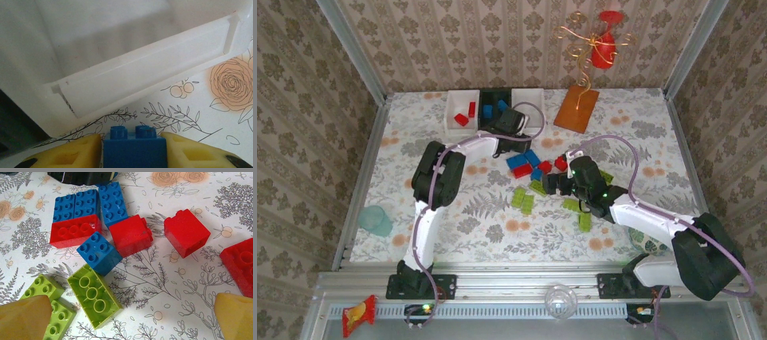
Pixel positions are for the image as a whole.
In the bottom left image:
Is the small blue lego at pixel (98, 253) leftward or rightward of the gripper? Answer in a sentence. -> With the gripper as reference, the small blue lego at pixel (98, 253) sits to the left.
How far should you strafe to line up with the lime lego at pixel (94, 295)? Answer in a sentence. -> Seen from the wrist camera, the lime lego at pixel (94, 295) is offset from the fingertips by 4.0 cm to the left.
How far is it, along the gripper's heading, from the fingertips to the lime lego at pixel (94, 295)? Answer in a sentence. -> Along the gripper's pointing direction, the lime lego at pixel (94, 295) lies ahead of the fingertips by 7.0 cm.
